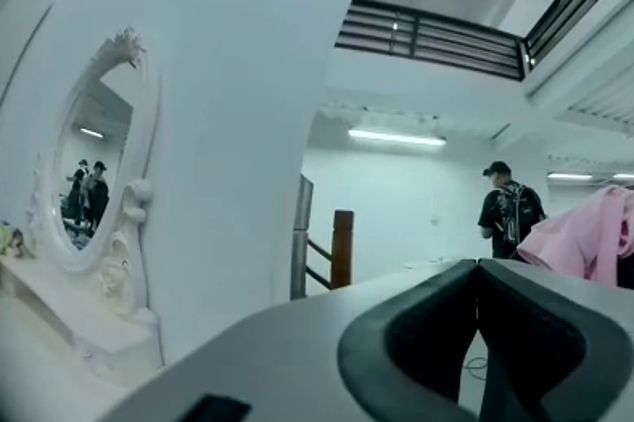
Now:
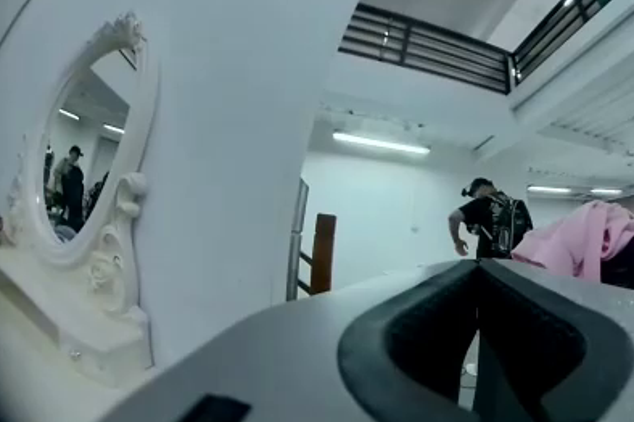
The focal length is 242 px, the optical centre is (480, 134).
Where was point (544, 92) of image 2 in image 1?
[559, 76]
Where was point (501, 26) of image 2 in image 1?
[511, 11]
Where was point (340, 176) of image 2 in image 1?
[357, 172]
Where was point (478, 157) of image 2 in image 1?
[496, 146]
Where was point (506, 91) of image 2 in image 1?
[519, 77]
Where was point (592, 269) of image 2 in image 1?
[607, 266]
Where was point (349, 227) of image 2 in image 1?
[367, 223]
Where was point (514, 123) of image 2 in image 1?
[530, 109]
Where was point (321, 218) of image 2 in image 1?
[338, 214]
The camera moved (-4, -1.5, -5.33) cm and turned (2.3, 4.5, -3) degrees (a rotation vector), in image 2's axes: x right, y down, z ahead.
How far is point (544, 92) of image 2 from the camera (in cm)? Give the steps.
In image 1: (559, 76)
Lens distortion: small
Without the rotation = (559, 76) rotated by (-2.3, -4.5, 3) degrees = (540, 91)
Shift in x = 540 - 544 = -4 px, too small to triangulate
Estimated depth: about 259.2 cm
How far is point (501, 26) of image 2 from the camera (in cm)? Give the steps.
In image 1: (511, 11)
Lens distortion: too large to triangulate
Estimated depth: about 503.5 cm
